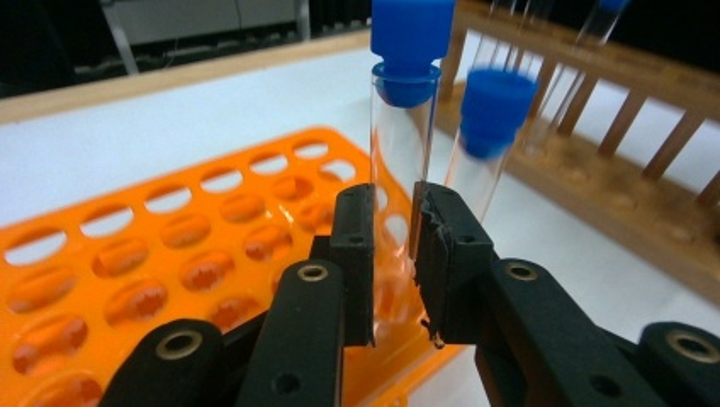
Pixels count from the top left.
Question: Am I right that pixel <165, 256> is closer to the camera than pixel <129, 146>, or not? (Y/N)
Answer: Y

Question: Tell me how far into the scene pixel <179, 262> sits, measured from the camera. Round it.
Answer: Roughly 5 inches

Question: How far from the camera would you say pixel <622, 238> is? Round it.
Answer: Roughly 8 inches

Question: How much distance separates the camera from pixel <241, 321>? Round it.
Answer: Roughly 5 inches

